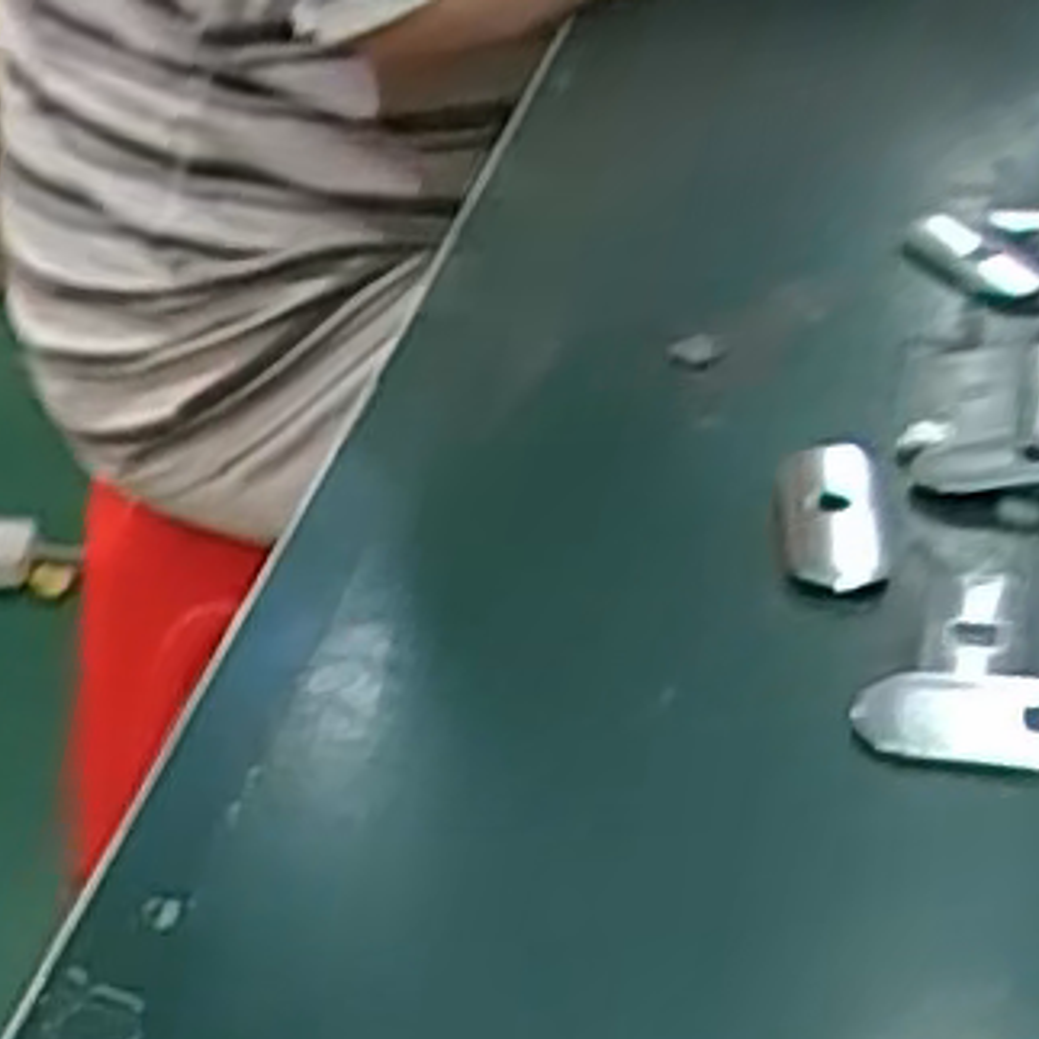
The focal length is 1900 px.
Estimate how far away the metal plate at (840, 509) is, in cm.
37.7
